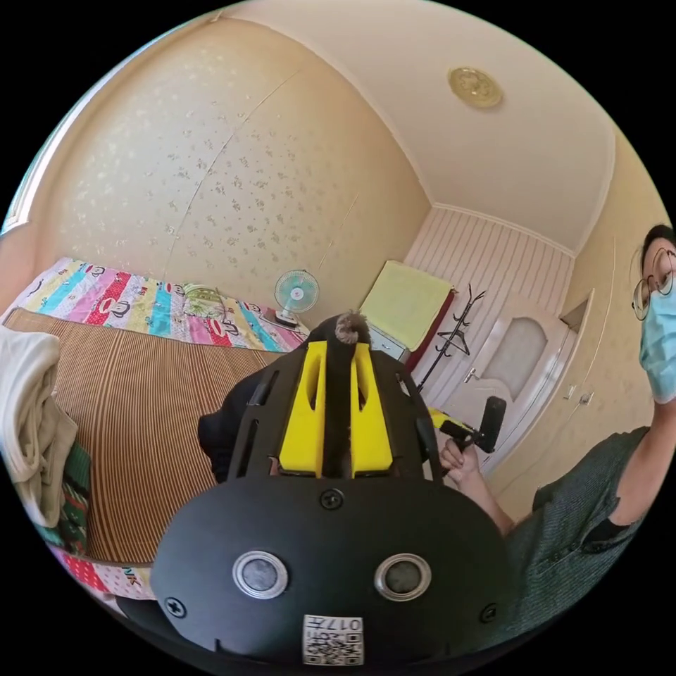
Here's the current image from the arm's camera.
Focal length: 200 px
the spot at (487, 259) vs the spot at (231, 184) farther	the spot at (487, 259)
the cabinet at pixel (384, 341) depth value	2.42 m
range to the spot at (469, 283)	2.25 m
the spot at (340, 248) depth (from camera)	2.13 m
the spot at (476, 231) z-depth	2.15 m
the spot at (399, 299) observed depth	2.52 m
